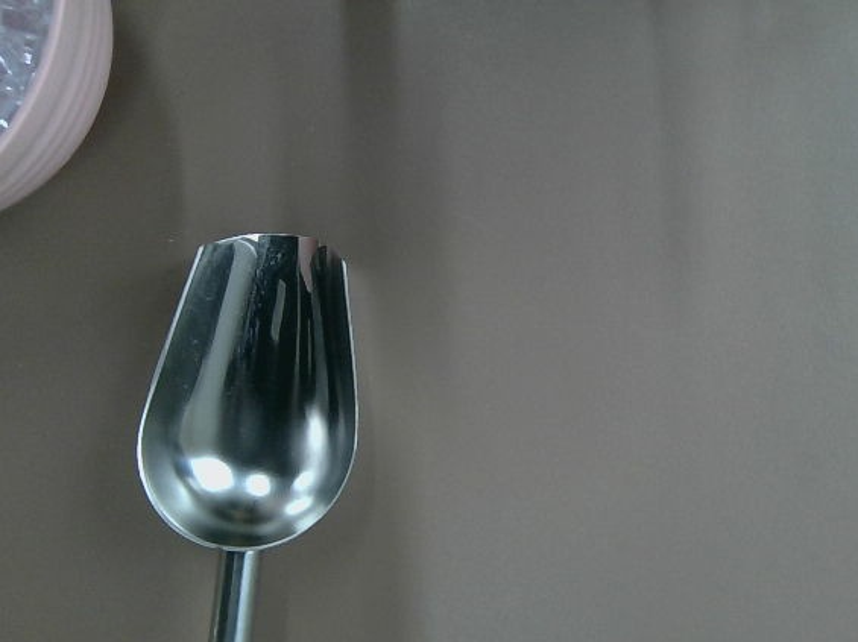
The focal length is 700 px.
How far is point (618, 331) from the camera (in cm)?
35.2
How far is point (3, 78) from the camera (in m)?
0.293
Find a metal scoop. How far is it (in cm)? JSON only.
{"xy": [248, 433], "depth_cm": 32.3}
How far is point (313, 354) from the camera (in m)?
0.333
